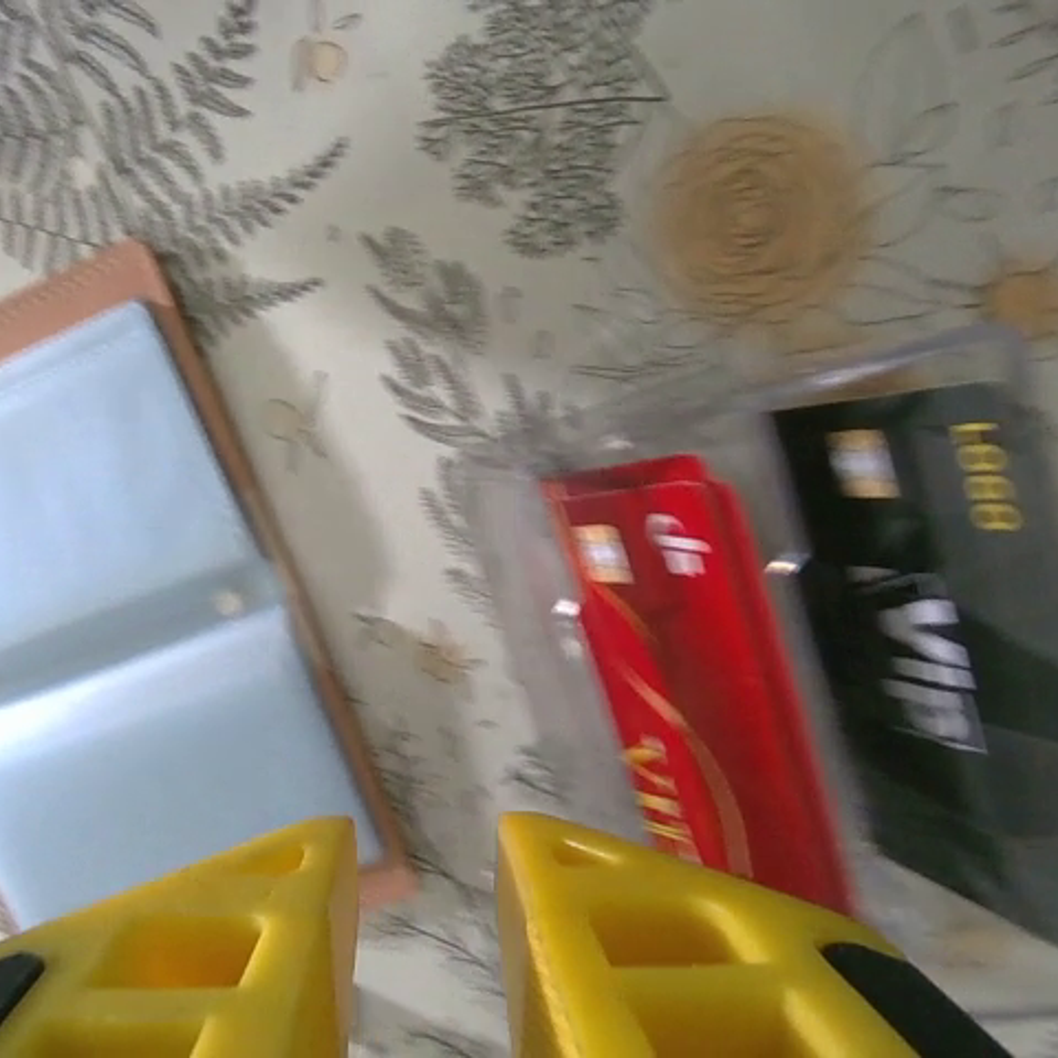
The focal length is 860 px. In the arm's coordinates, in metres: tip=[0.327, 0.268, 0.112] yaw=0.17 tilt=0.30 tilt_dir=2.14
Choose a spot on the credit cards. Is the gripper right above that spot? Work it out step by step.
Credit cards: at (675, 664)
Spot straight below the gripper: (474, 617)
Offset right in the picture ≈ 0.037 m
Offset up in the picture ≈ 0.003 m
Picture right, in the arm's axes = (cos(yaw), sin(yaw)) = (cos(0.17), sin(0.17)) = (0.986, 0.169)
Picture up, in the arm's axes = (-sin(yaw), cos(yaw)) = (-0.169, 0.986)
Move = offset right · picture right + offset up · picture up = 0.037 · (0.986, 0.169) + 0.003 · (-0.169, 0.986) = (0.036, 0.009) m
Target = tip + move = (0.327, 0.268) + (0.036, 0.009) = (0.363, 0.277) m
Distance to move = √(0.036² + 0.009²) = 0.037 m
Lined up (within 0.02 m)? 0.037 ≥ 0.02, so no
